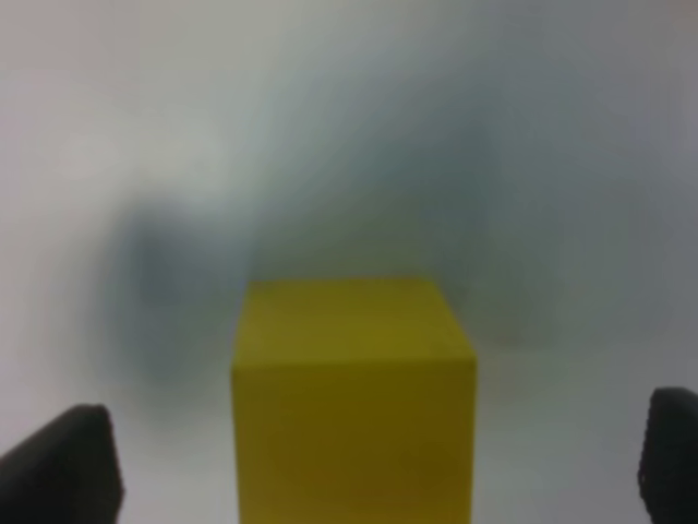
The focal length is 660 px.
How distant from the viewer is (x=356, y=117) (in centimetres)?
13.9

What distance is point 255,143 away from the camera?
138 mm

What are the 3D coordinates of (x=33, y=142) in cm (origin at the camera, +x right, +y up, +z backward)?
(-6.4, 2.4, -13.5)

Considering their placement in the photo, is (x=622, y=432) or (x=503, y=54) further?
(x=622, y=432)

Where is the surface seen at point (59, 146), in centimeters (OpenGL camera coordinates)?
(-5.9, 2.3, -13.6)

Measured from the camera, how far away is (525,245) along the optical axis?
0.149 meters

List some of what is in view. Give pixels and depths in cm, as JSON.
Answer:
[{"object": "yellow cube", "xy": [356, 399], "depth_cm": 10.8}]

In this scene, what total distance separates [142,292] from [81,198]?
23mm

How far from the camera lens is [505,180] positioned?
145 mm

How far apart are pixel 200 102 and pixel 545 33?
0.236ft

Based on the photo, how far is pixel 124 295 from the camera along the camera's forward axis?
0.144 m

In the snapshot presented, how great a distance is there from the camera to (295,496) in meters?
0.111

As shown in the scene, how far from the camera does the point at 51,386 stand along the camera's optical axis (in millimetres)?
148

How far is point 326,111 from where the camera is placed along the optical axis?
138 mm

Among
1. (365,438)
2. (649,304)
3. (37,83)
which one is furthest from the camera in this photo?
(649,304)

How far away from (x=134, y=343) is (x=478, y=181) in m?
0.083

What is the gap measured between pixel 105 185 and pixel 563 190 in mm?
98

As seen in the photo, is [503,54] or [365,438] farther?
[503,54]
